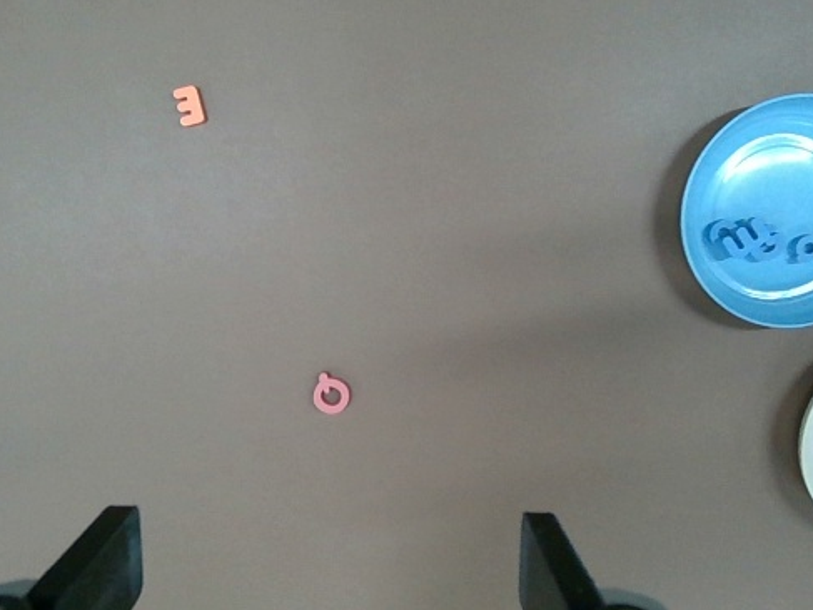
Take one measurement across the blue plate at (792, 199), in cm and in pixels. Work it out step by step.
Actual size ≈ 19.7 cm
Opposite edges: (791, 96), (791, 326)
Apparent size = 326 - 96 = 230 px
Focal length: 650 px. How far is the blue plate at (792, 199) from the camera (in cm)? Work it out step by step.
Distance = focal length * actual size / apparent size = 650 * 19.7 / 230 = 55.7 cm
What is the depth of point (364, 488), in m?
0.610
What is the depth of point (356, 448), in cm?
60.4
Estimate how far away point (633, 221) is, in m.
0.572
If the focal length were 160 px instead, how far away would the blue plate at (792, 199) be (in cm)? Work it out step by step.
Distance = focal length * actual size / apparent size = 160 * 19.7 / 230 = 13.7 cm
